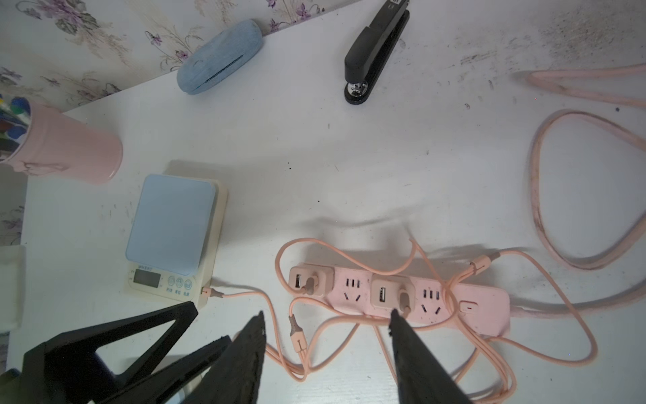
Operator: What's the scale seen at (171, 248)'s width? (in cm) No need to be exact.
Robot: 13 cm
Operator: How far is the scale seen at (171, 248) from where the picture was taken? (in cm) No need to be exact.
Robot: 32 cm
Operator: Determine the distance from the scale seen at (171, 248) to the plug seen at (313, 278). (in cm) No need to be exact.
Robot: 22 cm
